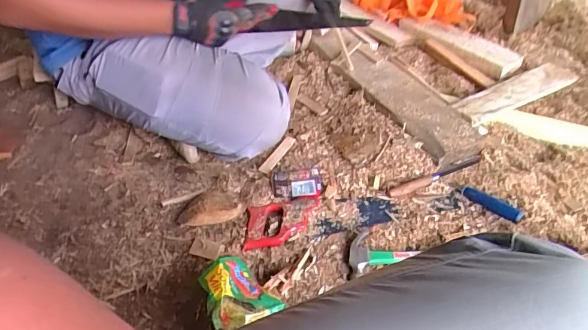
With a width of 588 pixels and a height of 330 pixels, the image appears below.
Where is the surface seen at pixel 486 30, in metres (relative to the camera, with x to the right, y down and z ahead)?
(0.517, -0.361, 1.216)

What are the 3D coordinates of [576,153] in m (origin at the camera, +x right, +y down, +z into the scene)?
(0.544, -0.022, 0.873)

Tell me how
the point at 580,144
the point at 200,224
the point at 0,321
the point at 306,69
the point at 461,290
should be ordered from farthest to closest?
the point at 306,69, the point at 580,144, the point at 200,224, the point at 461,290, the point at 0,321

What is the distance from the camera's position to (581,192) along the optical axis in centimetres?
78.6

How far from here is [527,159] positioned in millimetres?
866

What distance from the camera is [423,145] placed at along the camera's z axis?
87.8cm

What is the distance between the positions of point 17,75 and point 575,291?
1375 millimetres

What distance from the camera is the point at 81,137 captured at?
100.3 cm

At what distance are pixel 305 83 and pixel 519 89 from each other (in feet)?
1.583

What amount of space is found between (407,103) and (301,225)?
14.42 inches

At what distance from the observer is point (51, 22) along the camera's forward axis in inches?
27.18

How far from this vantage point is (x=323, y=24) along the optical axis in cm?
105.8

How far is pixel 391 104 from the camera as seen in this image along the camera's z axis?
3.141 ft

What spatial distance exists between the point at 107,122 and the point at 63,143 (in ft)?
0.339

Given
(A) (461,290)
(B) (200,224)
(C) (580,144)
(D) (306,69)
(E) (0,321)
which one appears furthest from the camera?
(D) (306,69)

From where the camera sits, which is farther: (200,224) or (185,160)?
(185,160)

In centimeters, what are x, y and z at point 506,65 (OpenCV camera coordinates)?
(51.7, -24.2, 110.1)

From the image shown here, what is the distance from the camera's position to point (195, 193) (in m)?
0.858

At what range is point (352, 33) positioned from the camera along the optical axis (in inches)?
45.61

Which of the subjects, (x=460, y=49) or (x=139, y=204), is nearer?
(x=139, y=204)

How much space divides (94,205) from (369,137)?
21.63 inches

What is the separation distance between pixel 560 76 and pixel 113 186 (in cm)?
102.3

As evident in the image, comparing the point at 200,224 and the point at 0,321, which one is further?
the point at 200,224
